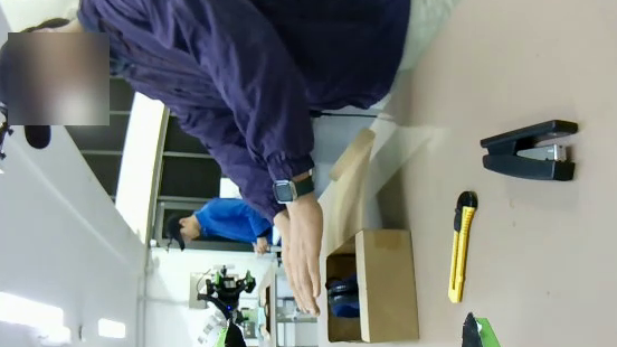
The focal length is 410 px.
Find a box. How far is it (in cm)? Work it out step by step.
Location: (380, 255)
Edges: (370, 229), (373, 341)
Span in the image = √((373 - 370)² + (341 - 229)²) = 112 px
Real span ≈ 17.7 cm
Distance = focal length · real span / span in the image = 410 · 17.7 / 112 = 64.8 cm
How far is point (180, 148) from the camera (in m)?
6.446
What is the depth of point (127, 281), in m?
4.807
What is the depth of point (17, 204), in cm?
207.5
